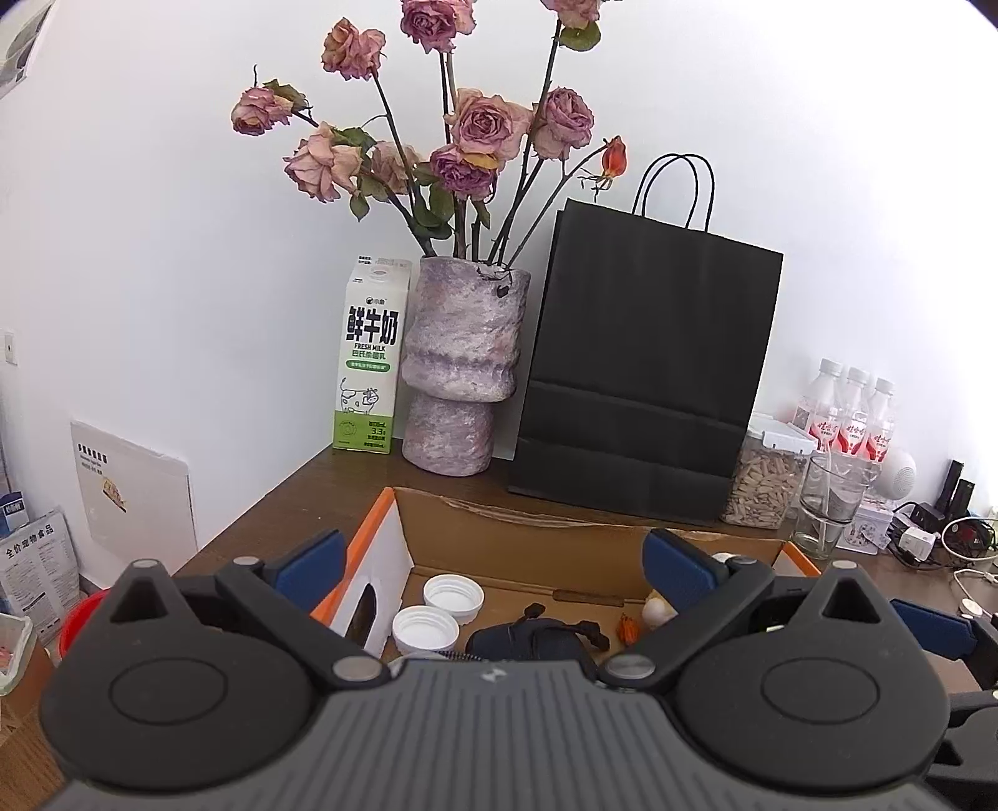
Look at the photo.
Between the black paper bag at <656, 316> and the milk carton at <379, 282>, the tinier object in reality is the milk carton.
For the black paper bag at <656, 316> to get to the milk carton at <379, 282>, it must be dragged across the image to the left.
